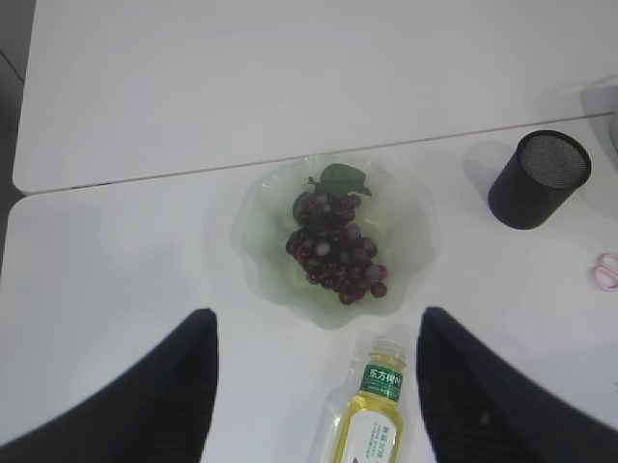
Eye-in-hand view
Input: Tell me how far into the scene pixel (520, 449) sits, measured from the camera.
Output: 0.066 m
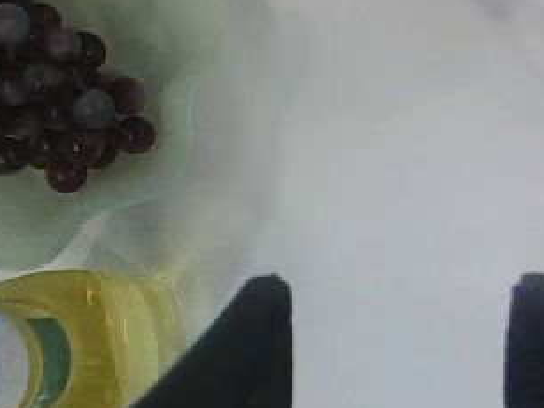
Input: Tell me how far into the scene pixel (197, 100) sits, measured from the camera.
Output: 0.476 m
